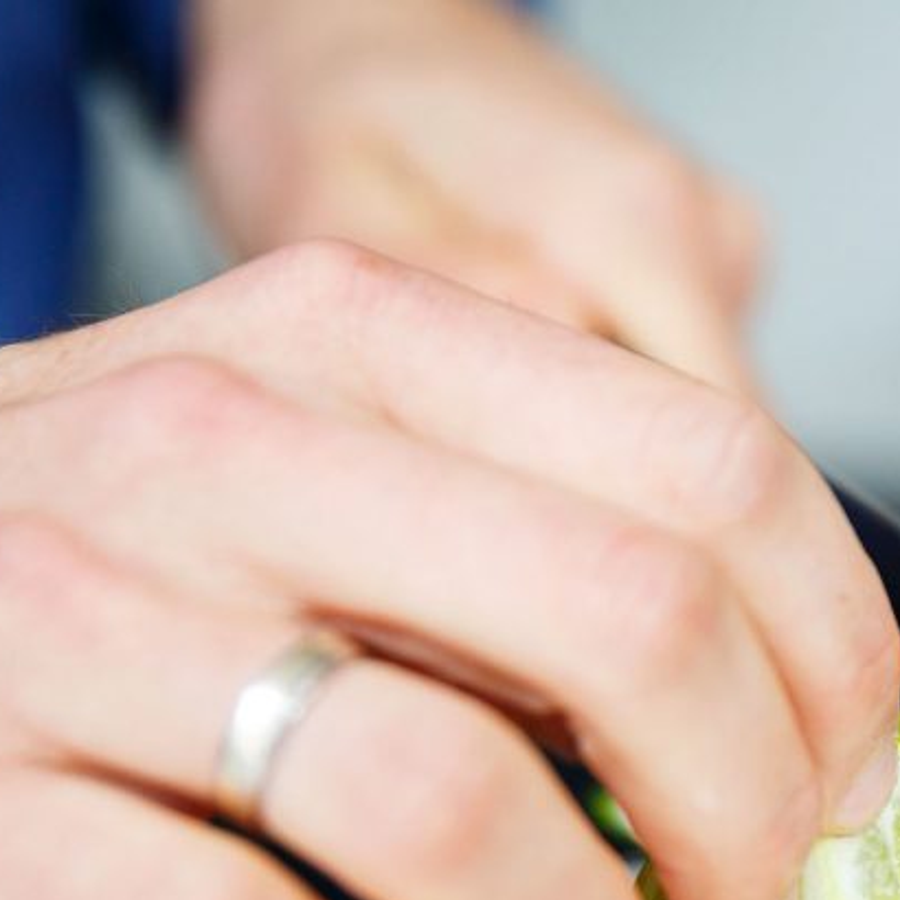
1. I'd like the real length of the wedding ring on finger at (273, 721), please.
2.2 cm
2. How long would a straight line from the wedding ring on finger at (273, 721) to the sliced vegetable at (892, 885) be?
8.6 cm
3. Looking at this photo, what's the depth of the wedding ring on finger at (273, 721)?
34.6 cm
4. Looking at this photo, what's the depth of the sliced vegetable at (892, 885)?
40.2 cm
